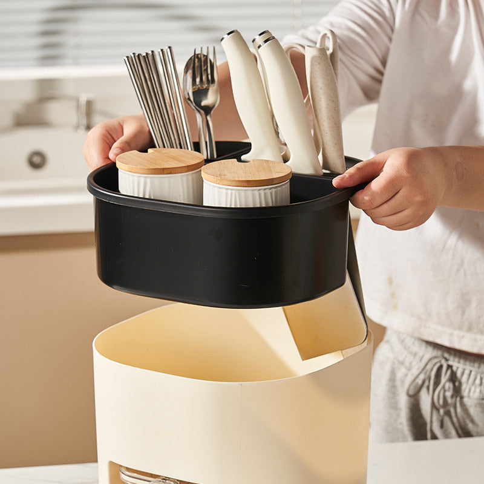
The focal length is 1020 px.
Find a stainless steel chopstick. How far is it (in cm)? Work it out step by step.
Position in the image: (180, 101)
Edges: (169, 46), (189, 149)
Size in the image = √((189 - 169)² + (149 - 46)²) = 105 px
Real size ≈ 11.1 cm
Depth = focal length × real size / size in the image = 1020 × 11.1 / 105 = 107.8 cm
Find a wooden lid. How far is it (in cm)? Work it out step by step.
Position in the image: (246, 173)
Edges: (201, 172), (291, 173)
Size in the image = √((291 - 201)² + (173 - 172)²) = 90 px
Real size ≈ 8.1 cm
Depth = focal length × real size / size in the image = 1020 × 8.1 / 90 = 91.8 cm
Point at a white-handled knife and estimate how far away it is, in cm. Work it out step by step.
Position in the image: (289, 107)
Edges: (266, 35), (310, 173)
Size in the image = √((310 - 266)² + (173 - 35)²) = 145 px
Real size ≈ 14.1 cm
Depth = focal length × real size / size in the image = 1020 × 14.1 / 145 = 99.2 cm
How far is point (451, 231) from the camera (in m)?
1.44
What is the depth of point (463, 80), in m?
1.41
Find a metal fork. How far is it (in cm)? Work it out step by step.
Position in the image: (206, 92)
Edges: (201, 48), (211, 159)
Size in the image = √((211 - 201)² + (159 - 48)²) = 111 px
Real size ≈ 12.0 cm
Depth = focal length × real size / size in the image = 1020 × 12.0 / 111 = 110.3 cm
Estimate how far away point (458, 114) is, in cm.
142.2
